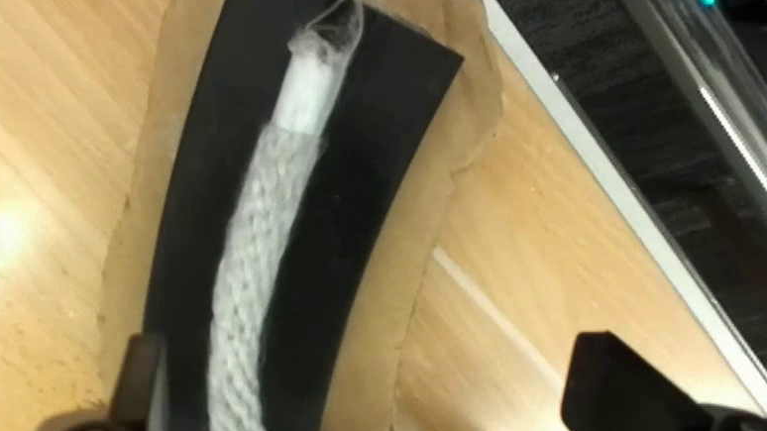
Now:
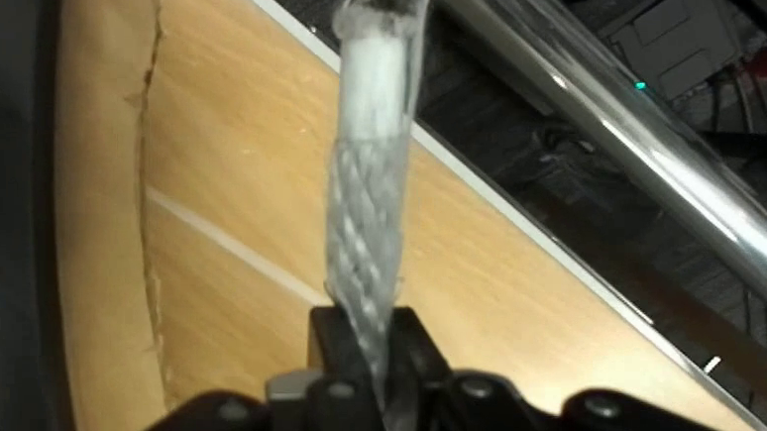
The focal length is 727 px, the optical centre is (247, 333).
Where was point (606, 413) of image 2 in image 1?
on the gripper
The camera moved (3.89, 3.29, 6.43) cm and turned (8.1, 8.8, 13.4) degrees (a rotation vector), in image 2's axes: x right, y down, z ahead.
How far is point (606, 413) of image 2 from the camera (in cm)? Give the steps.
Match in image 1: it moves with the camera, so can't triangulate
Depth by eye ≈ 11.9 cm
